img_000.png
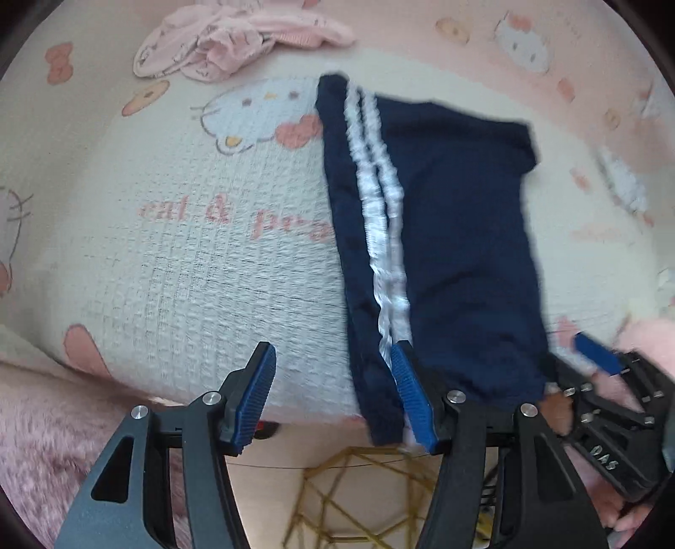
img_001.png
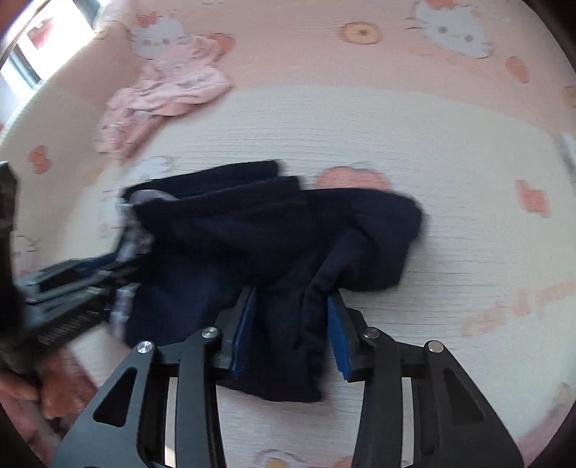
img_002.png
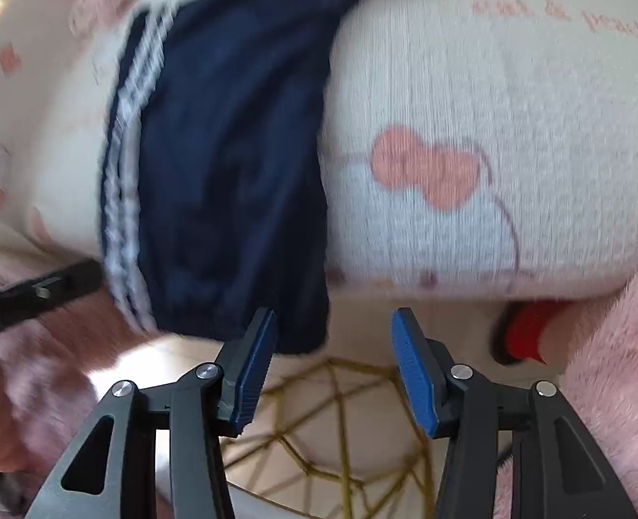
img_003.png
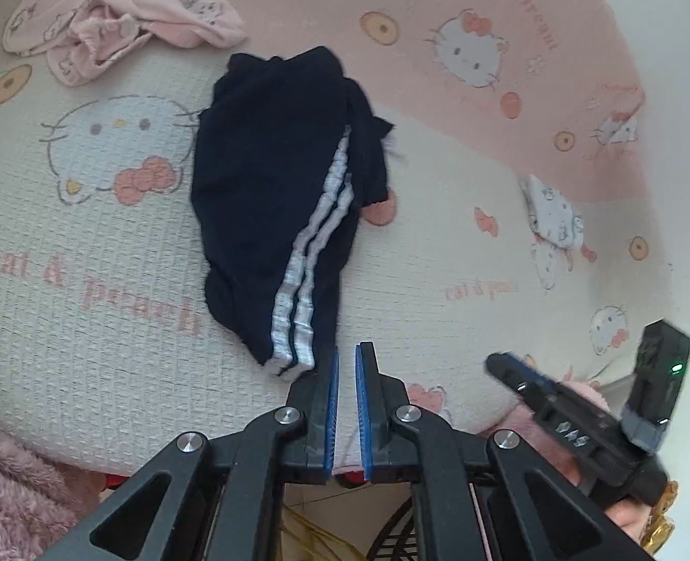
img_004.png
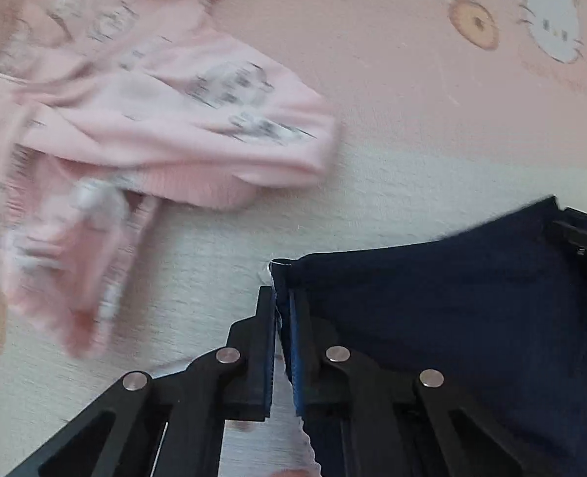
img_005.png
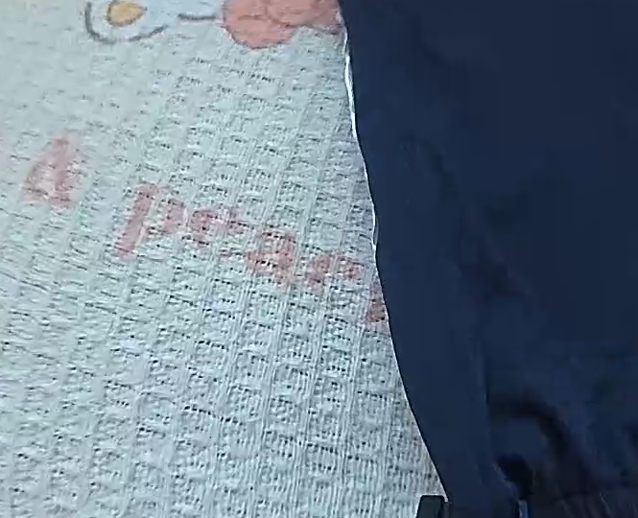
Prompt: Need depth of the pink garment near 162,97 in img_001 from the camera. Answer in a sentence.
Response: The camera sees the pink garment near 162,97 in img_001 at a depth of 224 millimeters.

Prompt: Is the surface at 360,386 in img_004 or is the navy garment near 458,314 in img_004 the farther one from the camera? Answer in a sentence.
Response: Checking the surface at 360,386 in img_004 against the navy garment near 458,314 in img_004, the farther from the camera turns out to be the navy garment near 458,314 in img_004.

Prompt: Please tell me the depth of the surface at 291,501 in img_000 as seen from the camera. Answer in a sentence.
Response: The distance between the lens and the surface at 291,501 in img_000 is 426 millimeters.

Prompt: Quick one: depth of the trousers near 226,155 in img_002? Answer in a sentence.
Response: Seen from the camera, the trousers near 226,155 in img_002 lies at a depth of 121 millimeters.

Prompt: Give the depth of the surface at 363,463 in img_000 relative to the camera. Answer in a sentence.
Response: The distance from the camera to the surface at 363,463 in img_000 is 469 millimeters.

